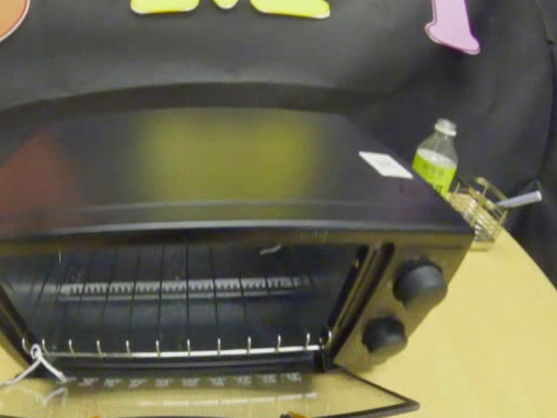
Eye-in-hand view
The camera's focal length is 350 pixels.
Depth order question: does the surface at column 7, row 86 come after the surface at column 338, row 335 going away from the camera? Yes
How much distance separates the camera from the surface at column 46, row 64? About 45.6 cm
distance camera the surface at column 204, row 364 About 25.1 cm
